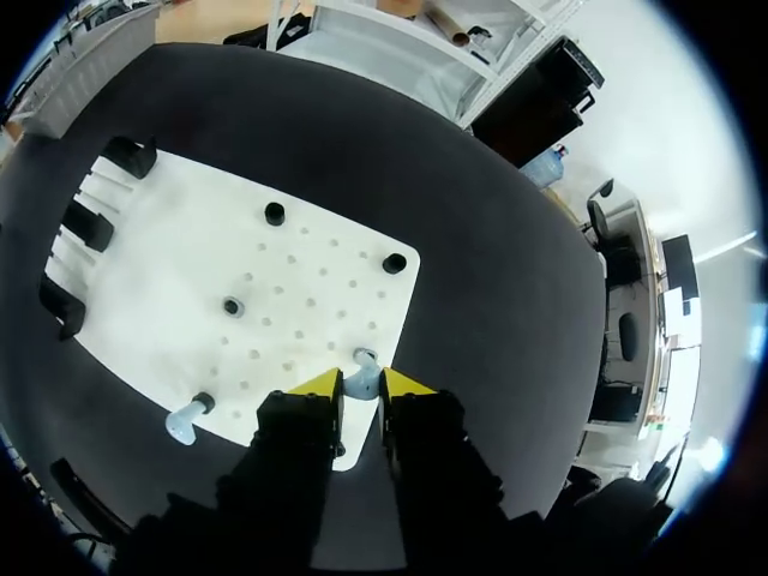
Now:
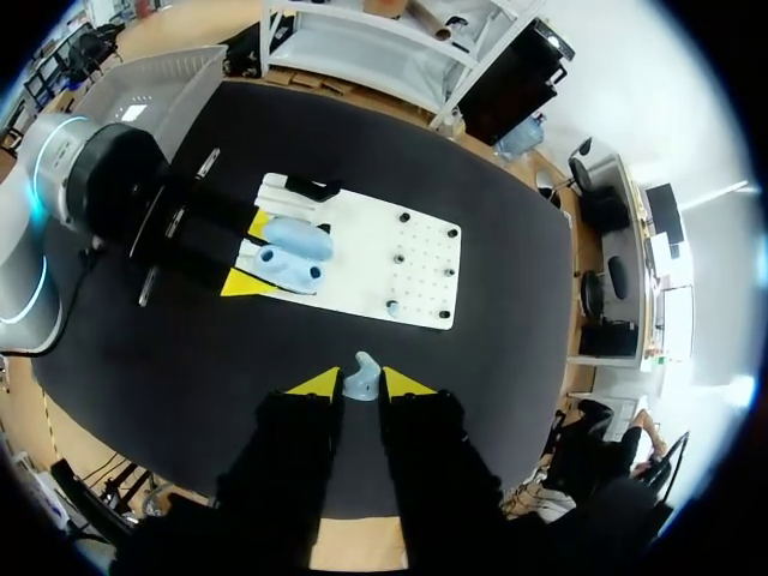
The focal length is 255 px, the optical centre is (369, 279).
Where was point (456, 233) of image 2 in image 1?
[401, 263]
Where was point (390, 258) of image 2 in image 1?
[222, 302]
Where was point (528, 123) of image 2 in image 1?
[548, 155]
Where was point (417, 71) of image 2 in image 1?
[432, 87]
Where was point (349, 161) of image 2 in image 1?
[225, 118]
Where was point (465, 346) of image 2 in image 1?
[383, 493]
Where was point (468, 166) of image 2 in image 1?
[458, 149]
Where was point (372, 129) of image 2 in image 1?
[291, 78]
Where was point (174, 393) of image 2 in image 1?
out of view
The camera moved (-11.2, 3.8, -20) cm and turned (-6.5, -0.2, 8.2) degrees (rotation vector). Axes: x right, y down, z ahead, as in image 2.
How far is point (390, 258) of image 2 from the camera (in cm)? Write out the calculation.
In image 1: (222, 302)
Lens distortion: too large to triangulate
Estimated depth ≈ 33.2 cm
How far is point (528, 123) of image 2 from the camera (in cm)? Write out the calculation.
In image 1: (548, 155)
Lens distortion: too large to triangulate
Estimated depth ≈ 115.6 cm
